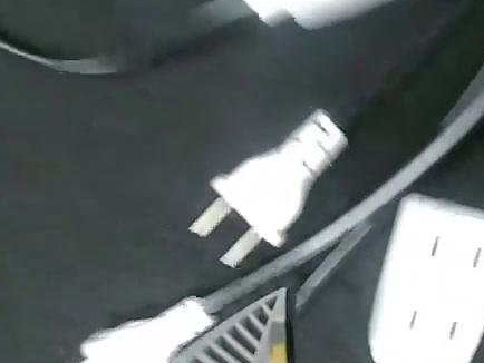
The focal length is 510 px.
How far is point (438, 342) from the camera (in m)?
0.146
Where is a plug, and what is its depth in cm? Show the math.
Location: (267, 188)
Edges: (251, 158), (293, 222)
Size in pixels = sqrt((293 - 251)^2 + (222 - 158)^2) = 77 px
Physical size: about 2.2 cm
Distance from the camera = focal length * physical size / size in pixels = 510 * 2.2 / 77 = 14.6 cm
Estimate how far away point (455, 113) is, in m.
0.144
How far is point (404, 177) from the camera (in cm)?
14.7
